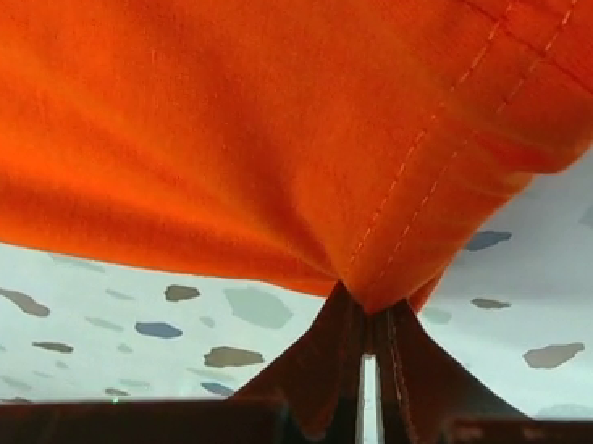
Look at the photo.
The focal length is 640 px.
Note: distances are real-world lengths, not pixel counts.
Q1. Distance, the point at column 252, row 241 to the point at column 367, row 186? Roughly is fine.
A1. about 37 mm

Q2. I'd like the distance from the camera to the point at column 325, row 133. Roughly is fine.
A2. about 106 mm

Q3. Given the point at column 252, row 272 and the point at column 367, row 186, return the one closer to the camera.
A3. the point at column 367, row 186

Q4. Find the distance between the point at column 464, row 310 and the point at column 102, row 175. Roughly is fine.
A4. about 88 mm

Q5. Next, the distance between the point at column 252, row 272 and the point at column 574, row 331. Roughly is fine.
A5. about 81 mm

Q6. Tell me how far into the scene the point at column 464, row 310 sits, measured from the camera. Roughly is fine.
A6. about 154 mm

